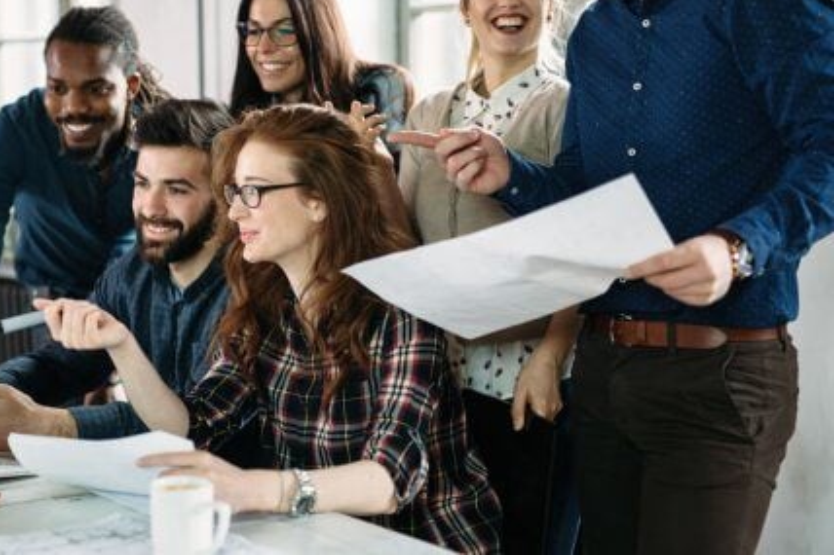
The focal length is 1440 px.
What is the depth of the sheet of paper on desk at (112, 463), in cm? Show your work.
Endpoints: (11, 452), (193, 450)
Physical span ≈ 20.5 cm
Span in the image = √((193 - 11)² + (452 - 450)²) = 182 px
Depth = focal length × physical span / span in the image = 1440 × 20.5 / 182 = 162.2 cm
